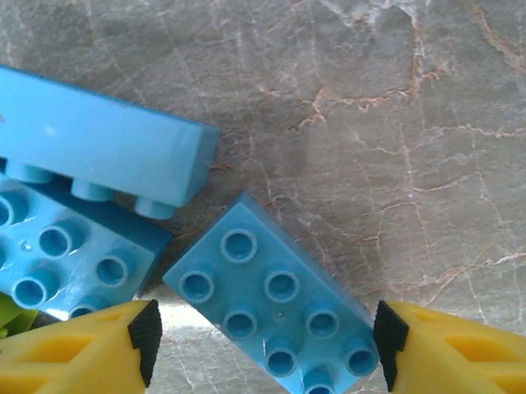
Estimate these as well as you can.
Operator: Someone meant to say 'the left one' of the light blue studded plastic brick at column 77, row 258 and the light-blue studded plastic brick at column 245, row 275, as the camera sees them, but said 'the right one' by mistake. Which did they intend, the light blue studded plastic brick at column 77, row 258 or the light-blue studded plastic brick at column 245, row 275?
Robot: The light blue studded plastic brick.
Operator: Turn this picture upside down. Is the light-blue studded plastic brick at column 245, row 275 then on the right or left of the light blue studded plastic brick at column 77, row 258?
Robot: Left.
